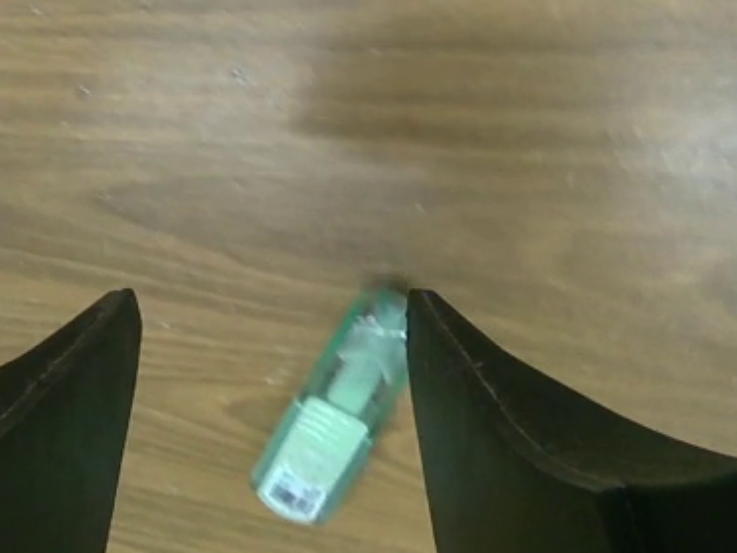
From where the picture was taken, pixel (726, 433) is about 20.8 centimetres away.
A string stretched from the highlighter at (334, 411) to pixel (28, 234) would measure 10.5 centimetres.
Depth comparison of pixel (485, 190) and pixel (64, 210): the farther is pixel (64, 210).
Seen from the camera, pixel (28, 234) lies further off than pixel (475, 340) by about 10.7 centimetres.
The highlighter at (334, 411) has a depth from the camera of 21.5 centimetres.
Measured point to point, pixel (498, 259) and pixel (475, 340) are 8.2 centimetres apart.
Pixel (498, 259) sits 19.6 centimetres from the camera.
